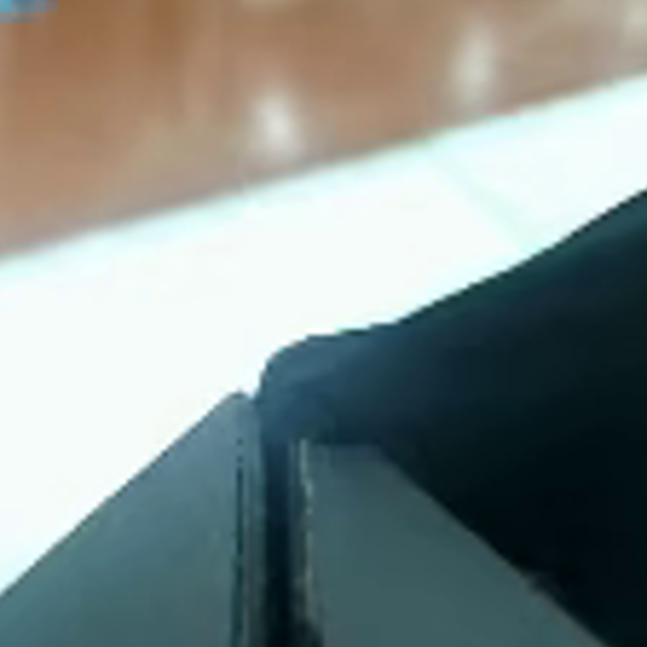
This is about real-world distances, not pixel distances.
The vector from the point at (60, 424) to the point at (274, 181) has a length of 33.6 cm.
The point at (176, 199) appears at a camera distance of 111.2 cm.
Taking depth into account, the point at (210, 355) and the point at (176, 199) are 17.6 cm apart.
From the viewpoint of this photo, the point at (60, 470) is 88.4 cm away.
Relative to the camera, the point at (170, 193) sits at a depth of 111.7 cm.
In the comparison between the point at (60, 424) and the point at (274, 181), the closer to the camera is the point at (60, 424).
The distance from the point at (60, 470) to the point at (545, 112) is 66.0 cm.
